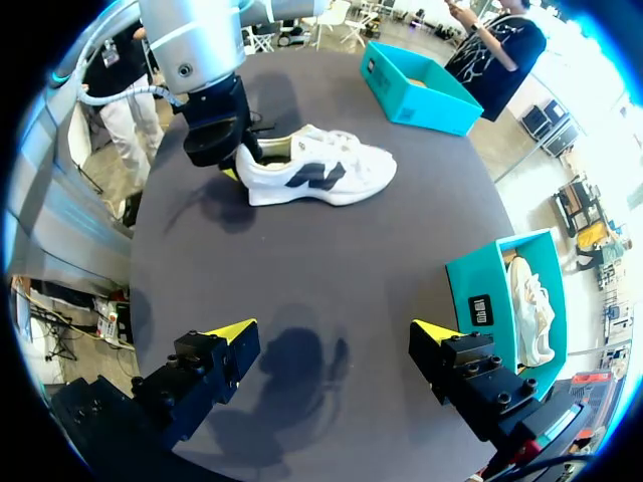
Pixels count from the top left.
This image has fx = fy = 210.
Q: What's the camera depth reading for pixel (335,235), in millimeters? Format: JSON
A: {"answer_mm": 369}
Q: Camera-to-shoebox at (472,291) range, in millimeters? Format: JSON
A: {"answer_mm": 316}
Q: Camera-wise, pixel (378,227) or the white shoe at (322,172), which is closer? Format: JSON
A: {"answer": "white shoe at (322,172)"}
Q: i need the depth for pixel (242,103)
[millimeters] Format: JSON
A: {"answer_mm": 196}
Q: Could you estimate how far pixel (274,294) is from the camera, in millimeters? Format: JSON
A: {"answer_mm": 321}
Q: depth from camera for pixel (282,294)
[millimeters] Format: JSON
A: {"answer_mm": 323}
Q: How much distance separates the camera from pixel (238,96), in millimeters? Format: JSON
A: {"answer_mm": 181}
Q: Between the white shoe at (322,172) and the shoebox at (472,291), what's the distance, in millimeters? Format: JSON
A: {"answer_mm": 332}
